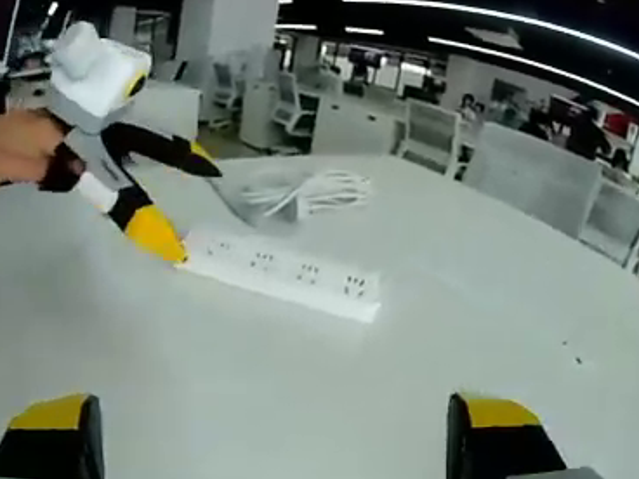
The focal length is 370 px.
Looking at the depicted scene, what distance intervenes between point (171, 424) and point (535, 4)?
16.283 feet

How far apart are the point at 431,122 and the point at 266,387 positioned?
98.24 inches

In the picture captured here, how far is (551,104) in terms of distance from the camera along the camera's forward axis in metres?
3.777

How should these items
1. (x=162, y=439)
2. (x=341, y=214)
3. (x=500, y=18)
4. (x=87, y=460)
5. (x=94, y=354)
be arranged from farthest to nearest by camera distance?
(x=500, y=18) > (x=341, y=214) > (x=94, y=354) > (x=162, y=439) > (x=87, y=460)

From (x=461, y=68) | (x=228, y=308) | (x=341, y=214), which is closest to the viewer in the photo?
(x=228, y=308)

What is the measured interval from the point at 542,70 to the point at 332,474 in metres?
5.389

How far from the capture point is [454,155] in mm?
2339

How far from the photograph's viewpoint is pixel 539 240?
673 mm

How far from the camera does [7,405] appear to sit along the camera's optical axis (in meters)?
0.158

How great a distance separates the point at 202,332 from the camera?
279 millimetres

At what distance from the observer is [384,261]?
1.489 feet

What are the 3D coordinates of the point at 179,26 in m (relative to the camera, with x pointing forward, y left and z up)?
(4.435, 1.943, 3.137)

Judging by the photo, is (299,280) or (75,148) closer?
(75,148)

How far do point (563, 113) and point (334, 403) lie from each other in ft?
15.980

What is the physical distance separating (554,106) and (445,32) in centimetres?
182.2

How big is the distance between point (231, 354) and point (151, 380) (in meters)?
0.065

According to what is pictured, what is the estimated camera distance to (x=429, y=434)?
22.8 centimetres

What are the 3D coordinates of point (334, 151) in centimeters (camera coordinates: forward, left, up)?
(313.6, -13.7, 76.0)

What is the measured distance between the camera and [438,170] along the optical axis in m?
2.461

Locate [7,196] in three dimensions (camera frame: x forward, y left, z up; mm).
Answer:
(409, 470, 68)

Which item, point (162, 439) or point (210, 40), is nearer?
point (162, 439)

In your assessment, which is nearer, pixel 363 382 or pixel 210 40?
pixel 363 382

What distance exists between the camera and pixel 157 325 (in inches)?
10.74
